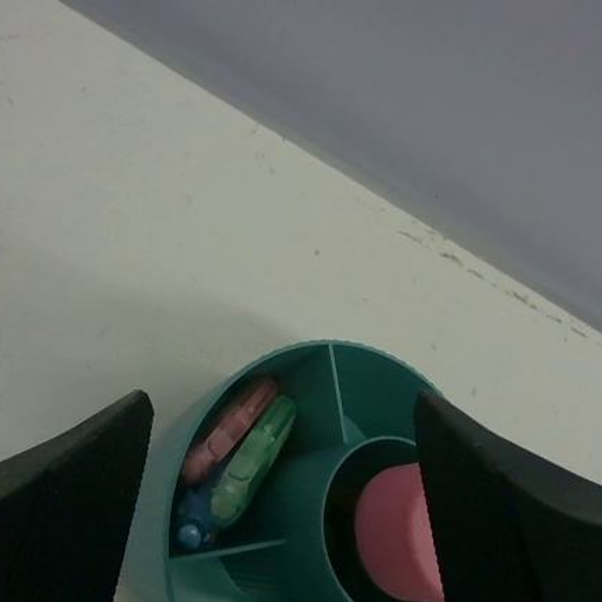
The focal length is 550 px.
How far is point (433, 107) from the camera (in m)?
0.37
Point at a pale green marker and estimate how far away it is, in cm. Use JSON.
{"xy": [256, 456], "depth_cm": 19.9}
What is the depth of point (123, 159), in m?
0.31
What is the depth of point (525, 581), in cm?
7.8
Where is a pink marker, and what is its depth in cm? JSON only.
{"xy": [252, 401], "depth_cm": 21.5}
